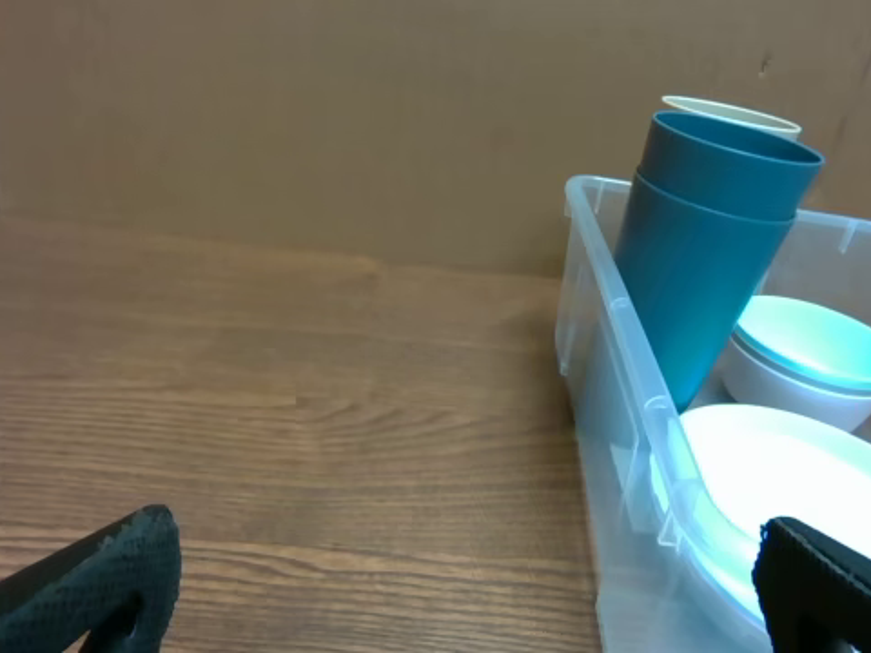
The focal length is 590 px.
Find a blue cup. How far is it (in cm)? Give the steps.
Pixel: (743, 171)
Edge pixels: (644, 147), (808, 187)
Size in pixels = sqrt((808 - 644)^2 + (187 - 147)^2) = 169 px
True size: about 8.3 cm
Distance = focal length * true size / size in pixels = 590 * 8.3 / 169 = 29.0 cm
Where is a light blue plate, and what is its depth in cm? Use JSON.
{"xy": [835, 352], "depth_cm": 41.5}
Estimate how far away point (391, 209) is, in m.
0.589
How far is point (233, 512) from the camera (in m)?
0.300
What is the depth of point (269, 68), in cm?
52.0
